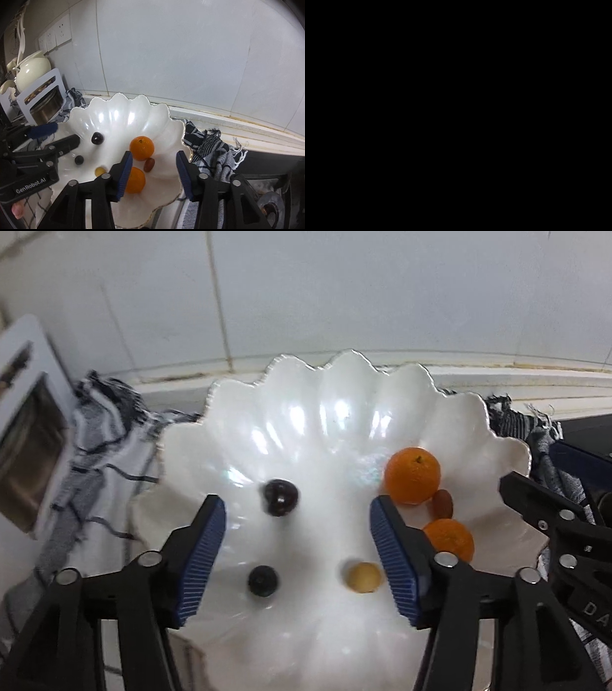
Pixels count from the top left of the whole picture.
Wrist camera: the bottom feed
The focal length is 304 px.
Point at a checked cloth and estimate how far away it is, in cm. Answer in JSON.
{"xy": [104, 463], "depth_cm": 24.9}
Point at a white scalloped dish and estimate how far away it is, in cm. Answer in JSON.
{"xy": [331, 403], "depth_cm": 27.7}
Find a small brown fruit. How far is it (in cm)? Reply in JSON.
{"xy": [442, 503], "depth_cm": 21.7}
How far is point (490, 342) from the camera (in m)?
0.288
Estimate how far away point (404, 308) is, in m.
0.261
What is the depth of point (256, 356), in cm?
29.3
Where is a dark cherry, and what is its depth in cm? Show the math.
Location: (280, 497)
Edges: (262, 498), (298, 498)
Size in pixels = 298 - 262 = 36 px
Actual size ≈ 2.7 cm
Depth = focal length · actual size / size in pixels = 304 · 2.7 / 36 = 22.8 cm
